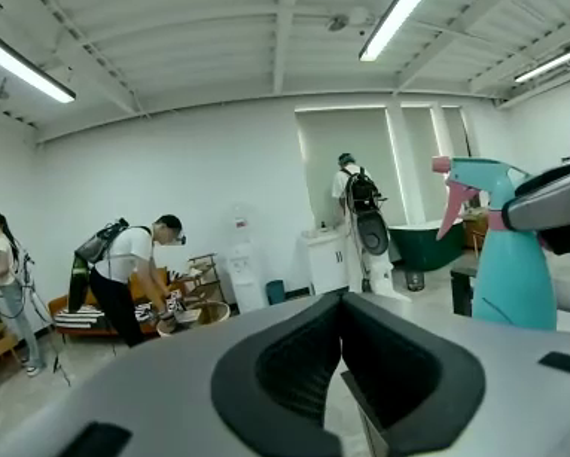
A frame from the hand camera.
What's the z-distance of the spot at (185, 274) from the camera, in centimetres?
233.7 cm
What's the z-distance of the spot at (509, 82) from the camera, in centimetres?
221.9 cm
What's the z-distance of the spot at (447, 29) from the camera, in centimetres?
122.0 cm
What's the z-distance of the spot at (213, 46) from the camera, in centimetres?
170.1 cm
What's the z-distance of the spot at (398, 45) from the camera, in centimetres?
177.3 cm
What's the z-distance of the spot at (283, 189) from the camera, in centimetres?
277.3 cm
